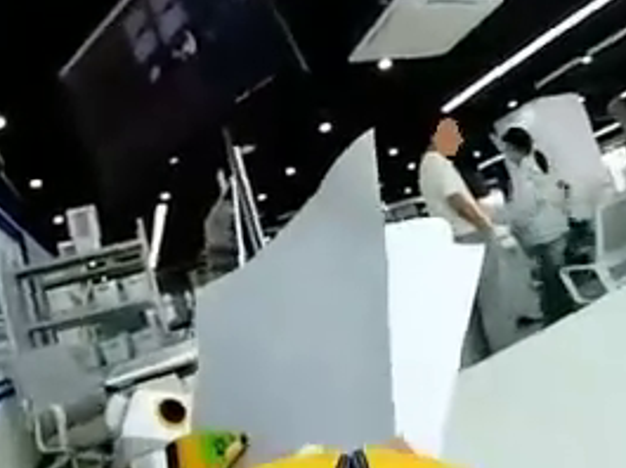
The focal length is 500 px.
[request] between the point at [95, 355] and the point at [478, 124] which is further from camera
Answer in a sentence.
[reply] It would be the point at [478, 124].
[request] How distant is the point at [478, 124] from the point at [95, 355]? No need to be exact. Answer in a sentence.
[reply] That's roughly 5.0 m.
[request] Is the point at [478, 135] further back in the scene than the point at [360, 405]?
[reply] Yes
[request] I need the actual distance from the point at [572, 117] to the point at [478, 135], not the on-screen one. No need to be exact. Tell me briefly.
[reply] approx 1.4 m
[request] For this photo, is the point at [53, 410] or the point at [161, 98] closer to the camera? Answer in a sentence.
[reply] The point at [161, 98] is closer to the camera.
